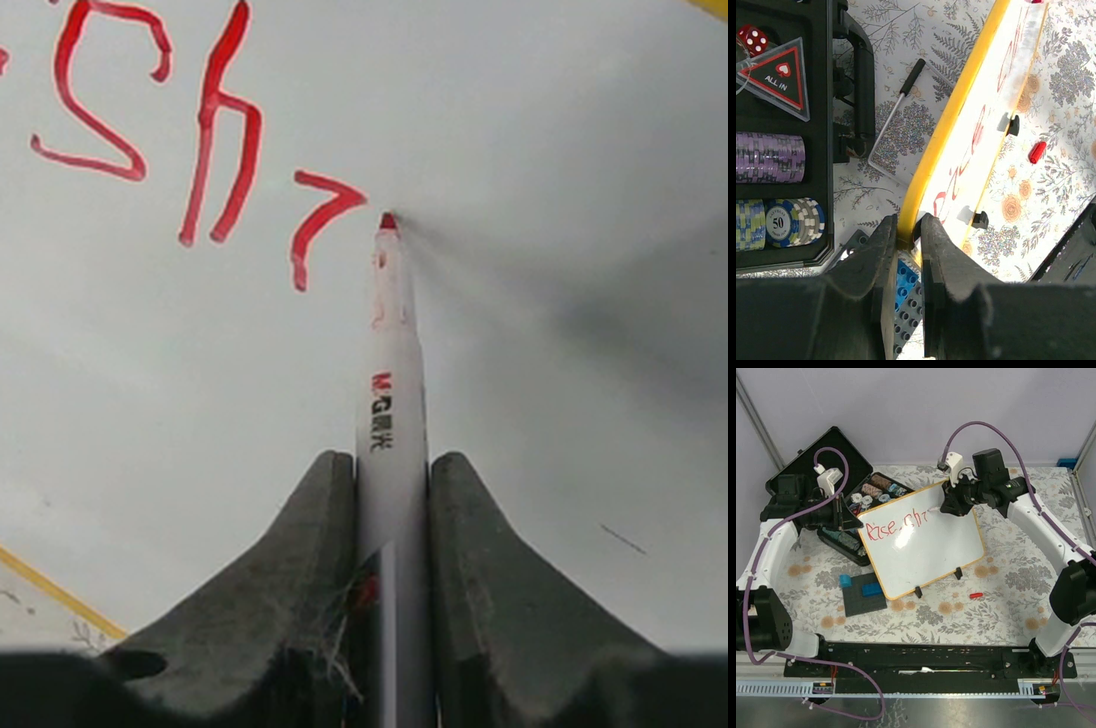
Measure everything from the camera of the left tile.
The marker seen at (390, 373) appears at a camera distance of 14.9 cm.
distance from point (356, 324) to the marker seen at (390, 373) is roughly 5.9 cm
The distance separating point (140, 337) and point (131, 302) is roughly 1.0 cm.
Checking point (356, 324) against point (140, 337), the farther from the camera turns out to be point (140, 337).
